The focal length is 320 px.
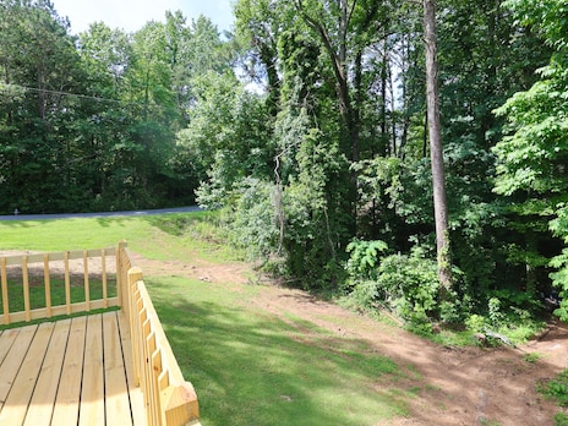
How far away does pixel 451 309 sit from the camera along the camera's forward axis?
7567 millimetres

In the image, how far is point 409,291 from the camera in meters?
7.94

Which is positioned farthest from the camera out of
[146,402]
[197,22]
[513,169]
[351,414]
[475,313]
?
[197,22]

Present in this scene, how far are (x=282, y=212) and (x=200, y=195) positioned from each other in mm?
6188

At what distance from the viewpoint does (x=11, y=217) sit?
15.1 m

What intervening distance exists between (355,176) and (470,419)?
729 cm

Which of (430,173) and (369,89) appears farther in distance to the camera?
(369,89)

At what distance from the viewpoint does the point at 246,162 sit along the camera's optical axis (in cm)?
1216

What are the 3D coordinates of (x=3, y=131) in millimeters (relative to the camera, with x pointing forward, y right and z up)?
(16450, -15226, 4421)

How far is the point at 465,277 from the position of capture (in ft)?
27.6

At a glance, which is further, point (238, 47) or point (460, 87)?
point (238, 47)

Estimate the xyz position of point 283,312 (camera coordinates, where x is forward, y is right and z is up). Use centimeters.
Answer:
(720, -3, -219)

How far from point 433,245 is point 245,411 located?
281 inches

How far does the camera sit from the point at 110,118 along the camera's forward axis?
64.9 ft

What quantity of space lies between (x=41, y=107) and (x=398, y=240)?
21.2m

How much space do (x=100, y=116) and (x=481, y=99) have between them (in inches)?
816

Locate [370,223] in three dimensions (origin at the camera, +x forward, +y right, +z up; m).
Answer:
(11.05, 2.90, -0.33)

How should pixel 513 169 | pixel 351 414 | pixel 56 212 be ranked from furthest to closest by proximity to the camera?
pixel 56 212, pixel 513 169, pixel 351 414

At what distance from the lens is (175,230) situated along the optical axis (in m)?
13.9

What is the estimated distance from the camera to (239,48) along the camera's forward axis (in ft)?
45.7

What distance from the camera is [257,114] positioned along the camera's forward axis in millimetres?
12279

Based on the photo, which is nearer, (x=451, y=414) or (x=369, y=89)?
(x=451, y=414)

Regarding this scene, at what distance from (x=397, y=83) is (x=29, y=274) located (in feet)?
44.4
